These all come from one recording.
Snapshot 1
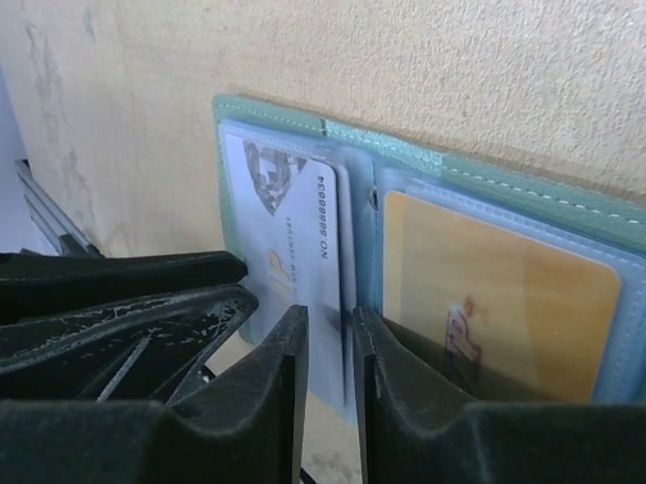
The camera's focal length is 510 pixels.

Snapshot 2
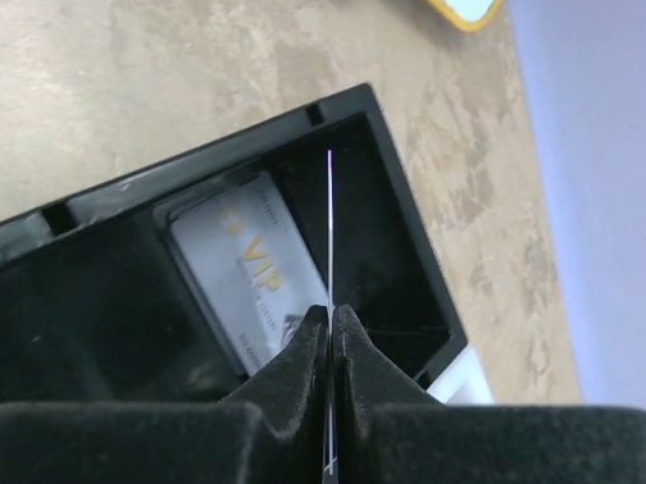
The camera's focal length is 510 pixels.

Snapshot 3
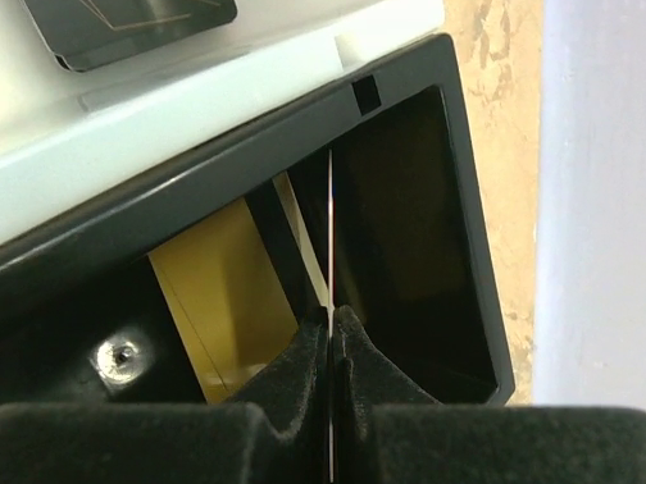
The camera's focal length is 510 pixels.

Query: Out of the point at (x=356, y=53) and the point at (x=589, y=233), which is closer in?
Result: The point at (x=356, y=53)
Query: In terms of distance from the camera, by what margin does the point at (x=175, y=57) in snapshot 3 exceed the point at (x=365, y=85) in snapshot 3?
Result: 47 mm
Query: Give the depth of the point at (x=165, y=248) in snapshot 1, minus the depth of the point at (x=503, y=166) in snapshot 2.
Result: -106 mm
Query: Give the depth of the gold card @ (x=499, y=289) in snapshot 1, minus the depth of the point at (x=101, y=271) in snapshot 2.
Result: -92 mm
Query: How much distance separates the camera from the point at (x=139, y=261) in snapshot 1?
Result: 175 mm
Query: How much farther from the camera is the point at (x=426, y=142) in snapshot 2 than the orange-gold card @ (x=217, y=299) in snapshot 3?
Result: 168 mm
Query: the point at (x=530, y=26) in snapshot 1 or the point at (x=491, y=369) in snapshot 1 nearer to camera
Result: The point at (x=530, y=26) in snapshot 1
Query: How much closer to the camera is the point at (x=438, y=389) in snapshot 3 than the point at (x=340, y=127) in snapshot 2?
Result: 30 mm
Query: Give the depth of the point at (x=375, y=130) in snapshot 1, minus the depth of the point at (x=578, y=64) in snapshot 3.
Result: -197 mm
